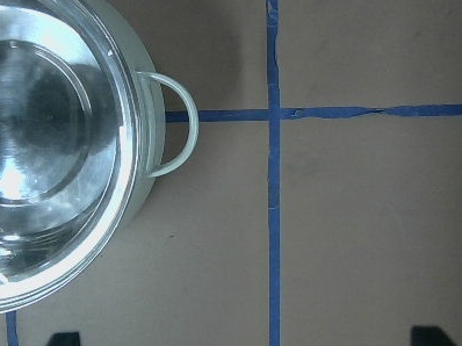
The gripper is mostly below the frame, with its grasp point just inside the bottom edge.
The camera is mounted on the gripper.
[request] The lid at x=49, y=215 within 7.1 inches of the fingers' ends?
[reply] No.
